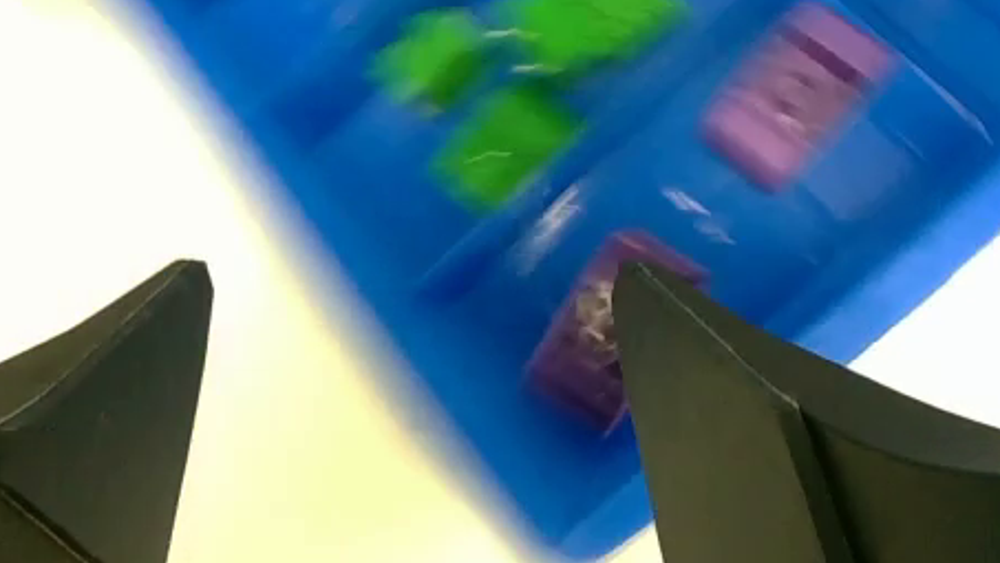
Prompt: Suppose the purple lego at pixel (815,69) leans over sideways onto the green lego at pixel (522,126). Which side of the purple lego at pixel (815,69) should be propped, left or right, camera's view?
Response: Left

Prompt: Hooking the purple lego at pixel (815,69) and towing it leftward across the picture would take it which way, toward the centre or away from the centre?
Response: Toward the centre

